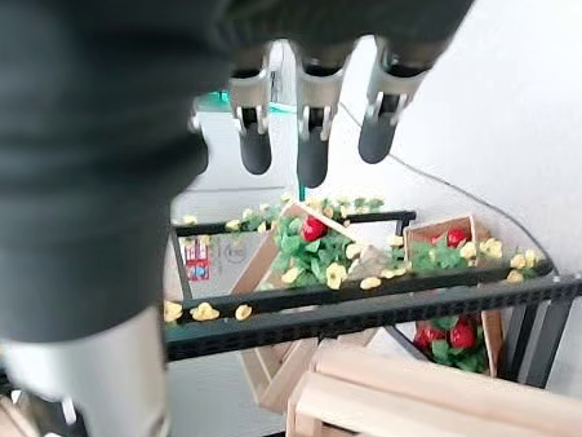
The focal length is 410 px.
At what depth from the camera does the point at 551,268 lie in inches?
37.76

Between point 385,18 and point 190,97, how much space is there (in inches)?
2.06

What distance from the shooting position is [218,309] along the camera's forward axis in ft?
2.251

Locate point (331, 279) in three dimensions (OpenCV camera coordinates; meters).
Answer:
(0.077, 0.120, 0.783)

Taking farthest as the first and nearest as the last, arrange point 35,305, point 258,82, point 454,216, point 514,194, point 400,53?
point 454,216
point 514,194
point 258,82
point 400,53
point 35,305

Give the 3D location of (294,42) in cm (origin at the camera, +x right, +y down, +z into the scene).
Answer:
(0.1, -3.8, 9.4)

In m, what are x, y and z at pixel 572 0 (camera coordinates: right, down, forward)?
(0.566, -0.434, 0.923)

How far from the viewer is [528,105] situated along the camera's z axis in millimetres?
1014

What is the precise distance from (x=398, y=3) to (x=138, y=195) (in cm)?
6.6

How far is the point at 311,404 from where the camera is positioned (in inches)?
17.25

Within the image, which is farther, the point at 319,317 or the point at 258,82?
the point at 319,317

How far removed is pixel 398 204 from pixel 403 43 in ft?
4.519

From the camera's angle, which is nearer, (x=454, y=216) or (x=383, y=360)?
(x=383, y=360)

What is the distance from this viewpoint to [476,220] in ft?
3.646

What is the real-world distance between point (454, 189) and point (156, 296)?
1.247 metres

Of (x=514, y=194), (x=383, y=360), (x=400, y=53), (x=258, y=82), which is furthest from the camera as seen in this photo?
(x=514, y=194)

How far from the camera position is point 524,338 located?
989mm

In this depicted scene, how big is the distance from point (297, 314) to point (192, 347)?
0.527 ft

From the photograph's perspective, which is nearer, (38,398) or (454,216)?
(38,398)

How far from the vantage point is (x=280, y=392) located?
804 millimetres

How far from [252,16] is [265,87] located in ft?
0.299

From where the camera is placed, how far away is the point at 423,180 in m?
1.330

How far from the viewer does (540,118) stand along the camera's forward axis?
3.240ft
